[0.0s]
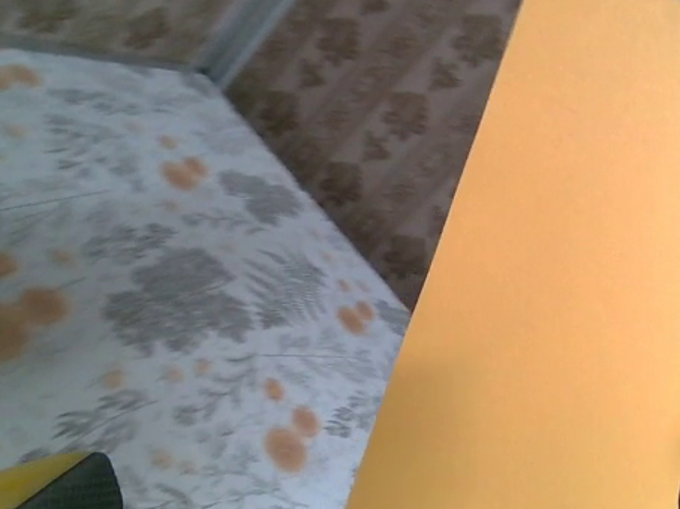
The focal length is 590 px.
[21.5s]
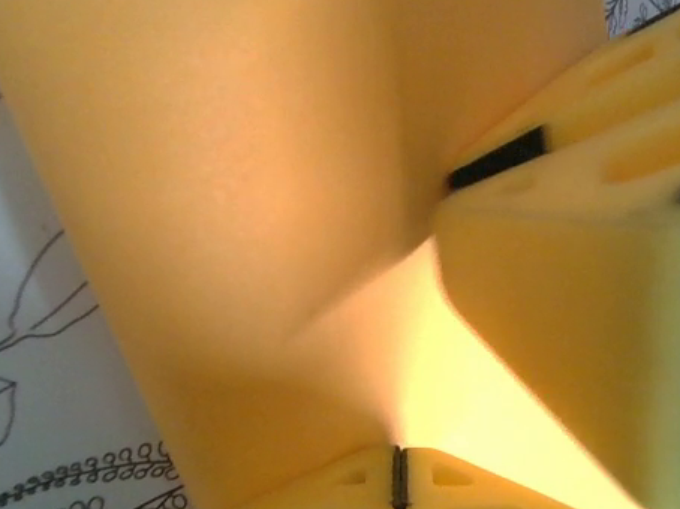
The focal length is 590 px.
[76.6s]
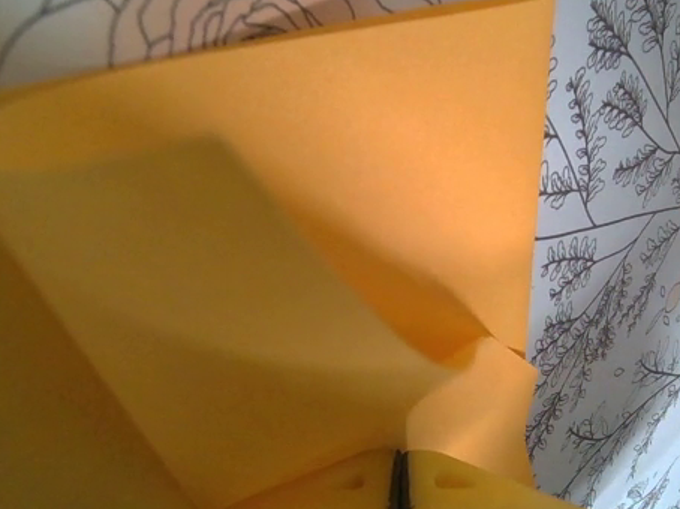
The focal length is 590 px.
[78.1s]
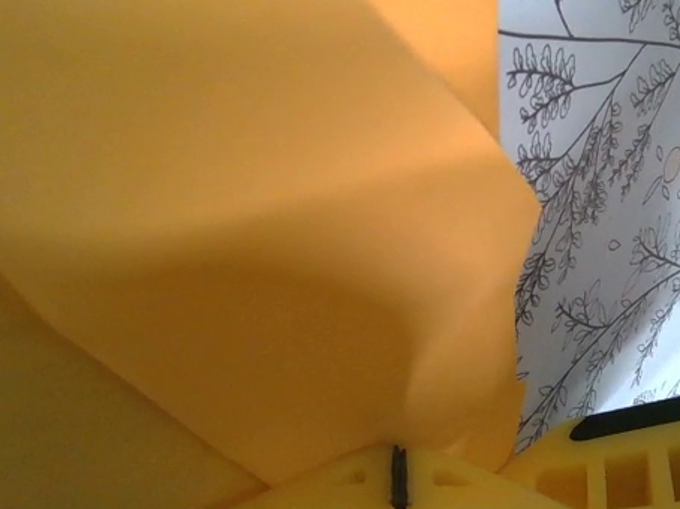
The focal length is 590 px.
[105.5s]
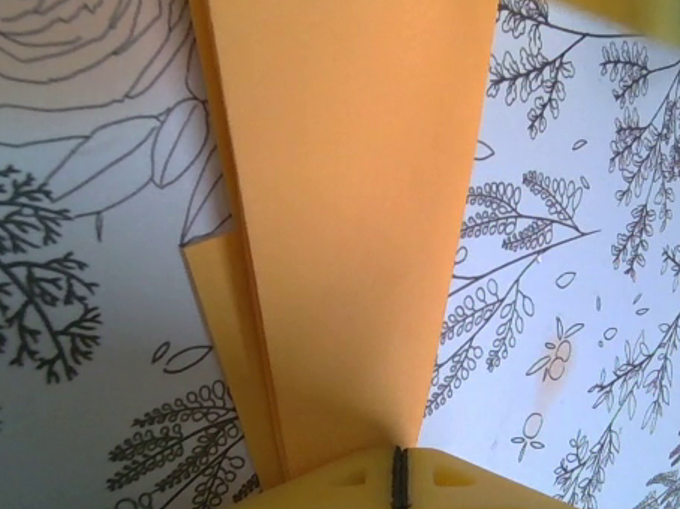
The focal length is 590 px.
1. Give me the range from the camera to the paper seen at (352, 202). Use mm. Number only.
81
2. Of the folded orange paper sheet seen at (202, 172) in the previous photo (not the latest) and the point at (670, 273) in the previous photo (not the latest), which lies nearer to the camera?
folded orange paper sheet seen at (202, 172) in the previous photo (not the latest)
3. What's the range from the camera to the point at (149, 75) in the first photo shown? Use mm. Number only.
719
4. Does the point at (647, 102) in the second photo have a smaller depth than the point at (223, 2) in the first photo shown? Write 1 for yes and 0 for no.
1
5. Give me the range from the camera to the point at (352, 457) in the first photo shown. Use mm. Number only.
504
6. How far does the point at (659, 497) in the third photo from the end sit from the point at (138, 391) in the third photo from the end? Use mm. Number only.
215
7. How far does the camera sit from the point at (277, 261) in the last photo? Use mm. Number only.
76
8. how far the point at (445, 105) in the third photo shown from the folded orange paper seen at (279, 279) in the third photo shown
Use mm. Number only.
30
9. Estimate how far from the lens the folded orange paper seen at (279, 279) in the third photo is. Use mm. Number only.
66
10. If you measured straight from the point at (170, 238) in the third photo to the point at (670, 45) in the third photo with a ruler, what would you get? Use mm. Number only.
103
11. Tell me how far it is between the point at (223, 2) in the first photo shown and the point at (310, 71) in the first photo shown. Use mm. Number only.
145
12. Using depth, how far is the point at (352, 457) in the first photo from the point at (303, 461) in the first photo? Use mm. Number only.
60
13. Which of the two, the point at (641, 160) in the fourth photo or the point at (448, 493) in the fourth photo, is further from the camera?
point at (641, 160) in the fourth photo
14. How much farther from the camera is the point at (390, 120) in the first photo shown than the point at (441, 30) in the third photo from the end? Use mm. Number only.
736
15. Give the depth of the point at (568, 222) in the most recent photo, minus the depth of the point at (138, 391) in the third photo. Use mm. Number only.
53
